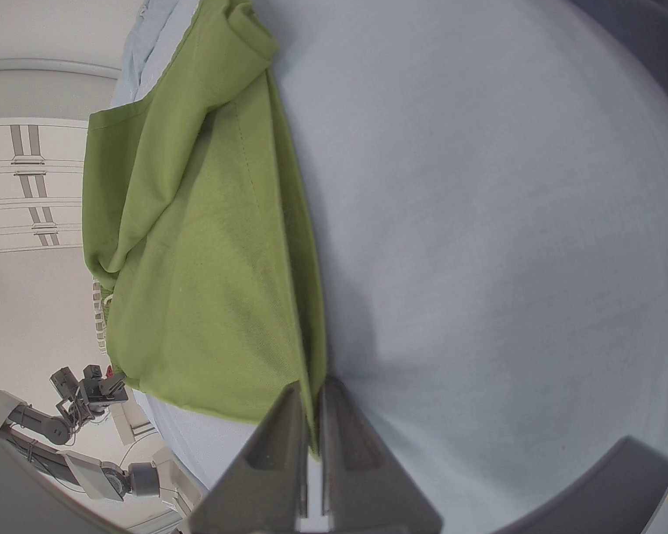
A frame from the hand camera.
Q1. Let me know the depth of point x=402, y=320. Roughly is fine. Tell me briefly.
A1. Its depth is about 64 mm.

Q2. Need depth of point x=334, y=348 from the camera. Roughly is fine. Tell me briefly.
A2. About 80 mm from the camera.

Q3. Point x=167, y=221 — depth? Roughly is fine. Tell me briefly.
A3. It's roughly 130 mm from the lens.

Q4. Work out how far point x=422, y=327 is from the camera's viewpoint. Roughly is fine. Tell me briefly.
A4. 60 mm from the camera.

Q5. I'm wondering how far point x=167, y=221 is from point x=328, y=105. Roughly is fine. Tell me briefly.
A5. Approximately 132 mm.

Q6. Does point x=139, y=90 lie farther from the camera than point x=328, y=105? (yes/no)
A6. yes

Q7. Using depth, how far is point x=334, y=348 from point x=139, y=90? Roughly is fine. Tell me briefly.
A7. Best guess: 702 mm.

